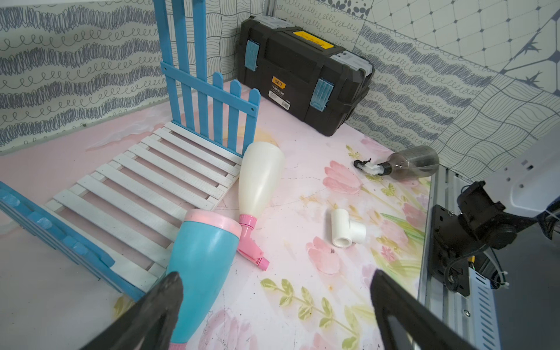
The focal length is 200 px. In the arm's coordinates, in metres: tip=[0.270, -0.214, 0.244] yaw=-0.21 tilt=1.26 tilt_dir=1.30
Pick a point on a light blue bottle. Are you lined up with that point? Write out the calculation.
Light blue bottle: pixel (207, 241)
Spot straight below the gripper: (247, 345)
Error right in the picture: about -0.063 m
Error up in the picture: about 0.085 m
Picture right, in the arm's axes = (cos(yaw), sin(yaw)) = (cos(-0.21), sin(-0.21)) = (0.978, -0.208)
Picture up, in the arm's axes = (-sin(yaw), cos(yaw)) = (0.208, 0.978)
Move = error right * picture right + error up * picture up = -0.063 * (0.978, -0.208) + 0.085 * (0.208, 0.978) = (-0.044, 0.096) m
Goal = tip + move = (0.270, -0.214) + (-0.044, 0.096) = (0.226, -0.118) m
Distance to move = sqrt((-0.044)^2 + 0.096^2) = 0.106 m
Lined up (within 0.02 m)? 0.106 >= 0.02, so no
